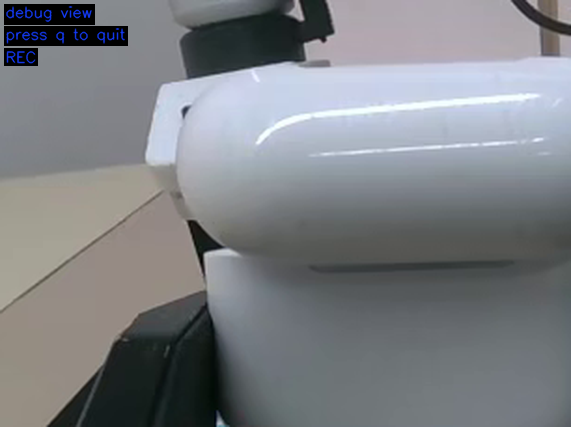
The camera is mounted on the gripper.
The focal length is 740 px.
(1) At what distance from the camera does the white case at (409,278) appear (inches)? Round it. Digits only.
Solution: 3
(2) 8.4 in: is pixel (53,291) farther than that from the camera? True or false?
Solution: true
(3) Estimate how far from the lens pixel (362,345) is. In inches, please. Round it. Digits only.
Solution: 3
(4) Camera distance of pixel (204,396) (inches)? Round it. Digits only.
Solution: 3
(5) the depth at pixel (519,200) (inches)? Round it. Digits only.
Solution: 3
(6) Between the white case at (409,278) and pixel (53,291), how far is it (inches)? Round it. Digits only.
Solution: 16
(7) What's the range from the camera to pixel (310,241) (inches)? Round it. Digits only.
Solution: 3
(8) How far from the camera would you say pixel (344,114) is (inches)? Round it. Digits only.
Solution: 3
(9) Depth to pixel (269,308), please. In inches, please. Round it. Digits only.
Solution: 3
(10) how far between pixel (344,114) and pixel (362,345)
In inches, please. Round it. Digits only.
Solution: 1
